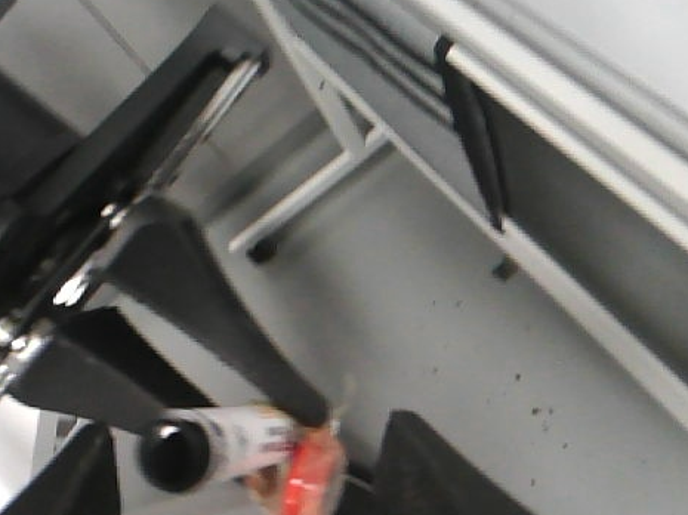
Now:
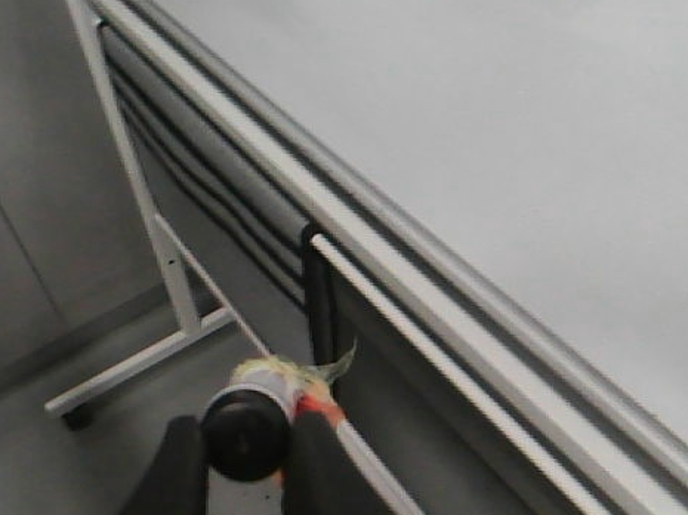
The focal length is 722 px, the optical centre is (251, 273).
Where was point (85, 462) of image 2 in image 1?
[275, 292]
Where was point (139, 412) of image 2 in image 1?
[319, 238]
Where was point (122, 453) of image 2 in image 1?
[307, 280]
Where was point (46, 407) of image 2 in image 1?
[230, 247]
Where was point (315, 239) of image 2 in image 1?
[450, 52]
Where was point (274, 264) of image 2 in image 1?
[413, 83]
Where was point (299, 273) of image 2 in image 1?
[441, 91]
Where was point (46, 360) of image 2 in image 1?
[221, 203]
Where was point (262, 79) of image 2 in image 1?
out of view
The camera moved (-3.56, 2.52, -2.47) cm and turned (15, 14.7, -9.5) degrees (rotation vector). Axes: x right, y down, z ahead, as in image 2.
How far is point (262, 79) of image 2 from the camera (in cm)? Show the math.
In image 1: out of view, so can't triangulate
Depth by eye ≈ 48.1 cm
